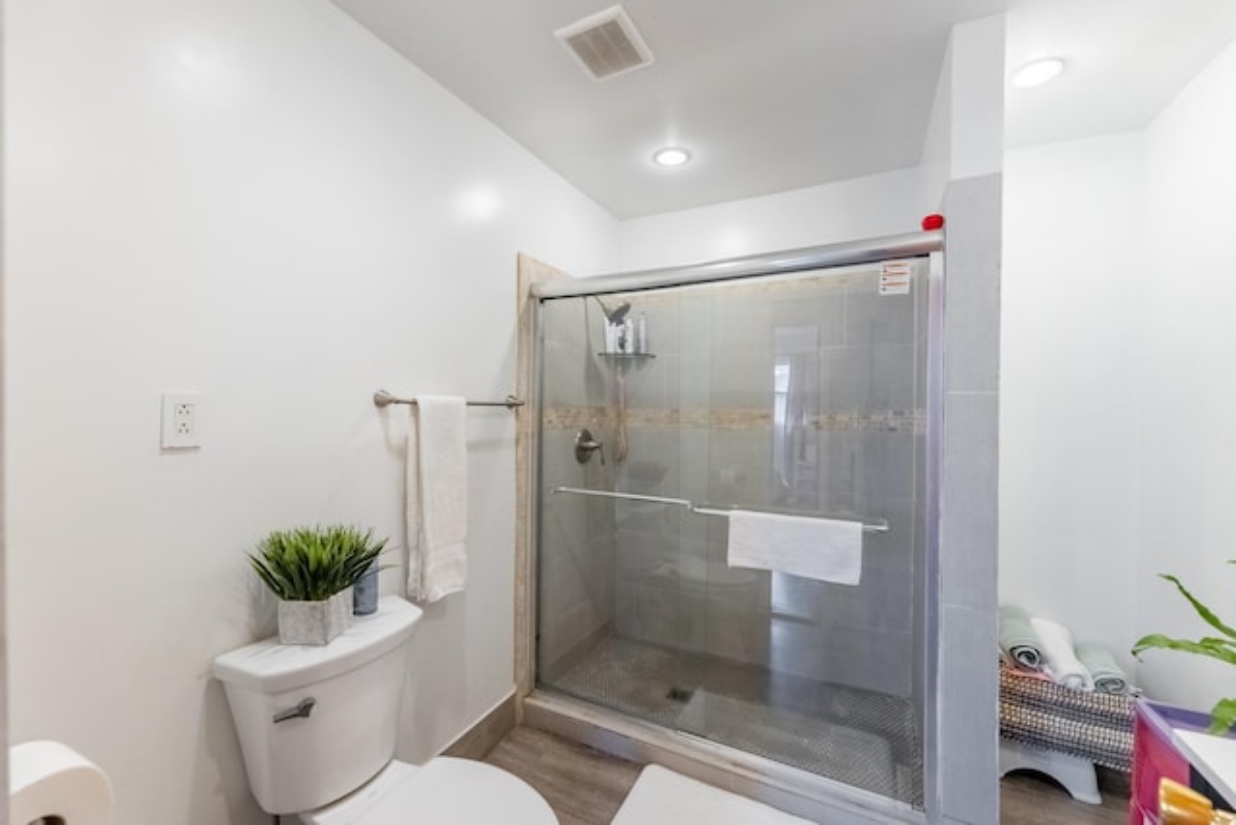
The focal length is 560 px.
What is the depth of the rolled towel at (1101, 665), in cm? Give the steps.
Endpoints: (1076, 646), (1132, 692)
Physical size ≈ 24.6 cm
Size in the image = sqrt((1132 - 1076)^2 + (692 - 646)^2) = 72 px
Distance = focal length * physical size / size in the image = 560 * 24.6 / 72 = 191.3 cm
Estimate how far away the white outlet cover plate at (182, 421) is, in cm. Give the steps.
Endpoints: (179, 392), (179, 450)
Physical size ≈ 12.3 cm
Size in the image = 450 - 392 = 58 px
Distance = focal length * physical size / size in the image = 560 * 12.3 / 58 = 118.8 cm
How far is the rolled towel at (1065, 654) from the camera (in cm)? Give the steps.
Endpoints: (1040, 618), (1075, 689)
Physical size ≈ 27.3 cm
Size in the image = sqrt((1075 - 1040)^2 + (689 - 618)^2) = 79 px
Distance = focal length * physical size / size in the image = 560 * 27.3 / 79 = 193.5 cm
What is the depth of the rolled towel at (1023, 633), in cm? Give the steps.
Endpoints: (1006, 604), (1029, 670)
Physical size ≈ 24.4 cm
Size in the image = sqrt((1029 - 1006)^2 + (670 - 604)^2) = 70 px
Distance = focal length * physical size / size in the image = 560 * 24.4 / 70 = 195.2 cm
